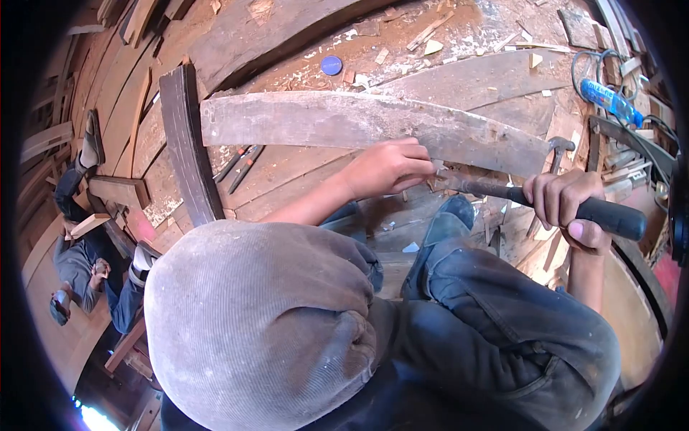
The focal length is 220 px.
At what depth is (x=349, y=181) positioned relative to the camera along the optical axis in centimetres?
30.1

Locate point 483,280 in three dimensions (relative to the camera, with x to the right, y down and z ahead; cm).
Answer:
(20.0, 10.5, 27.8)

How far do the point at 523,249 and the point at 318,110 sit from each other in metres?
0.723

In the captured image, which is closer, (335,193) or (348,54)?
(335,193)

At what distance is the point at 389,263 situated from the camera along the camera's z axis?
0.524 metres

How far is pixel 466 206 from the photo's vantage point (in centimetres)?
45.4

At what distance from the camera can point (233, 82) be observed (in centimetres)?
34.4

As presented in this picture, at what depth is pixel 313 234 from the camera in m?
0.167

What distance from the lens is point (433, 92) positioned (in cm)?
35.5

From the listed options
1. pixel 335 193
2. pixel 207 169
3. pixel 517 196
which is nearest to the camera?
pixel 517 196

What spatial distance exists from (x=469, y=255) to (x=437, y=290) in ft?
0.316

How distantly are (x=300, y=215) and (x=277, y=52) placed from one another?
0.289 meters

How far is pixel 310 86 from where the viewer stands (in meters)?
0.371

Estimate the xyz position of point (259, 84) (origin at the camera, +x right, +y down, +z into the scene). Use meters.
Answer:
(-0.191, -0.262, 0.368)

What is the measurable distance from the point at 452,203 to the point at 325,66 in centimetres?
39.0

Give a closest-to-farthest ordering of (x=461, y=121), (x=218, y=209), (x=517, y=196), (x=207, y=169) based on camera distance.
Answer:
(x=517, y=196)
(x=461, y=121)
(x=207, y=169)
(x=218, y=209)

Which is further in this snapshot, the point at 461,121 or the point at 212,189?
the point at 212,189

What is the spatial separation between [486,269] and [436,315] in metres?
0.106

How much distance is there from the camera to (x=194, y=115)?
0.389 meters

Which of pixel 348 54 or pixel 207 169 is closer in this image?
pixel 348 54

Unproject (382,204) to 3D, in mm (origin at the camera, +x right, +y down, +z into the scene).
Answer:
(70, -18, 504)

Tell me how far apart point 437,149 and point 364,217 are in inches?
9.37

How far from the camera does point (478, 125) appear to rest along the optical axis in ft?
1.090
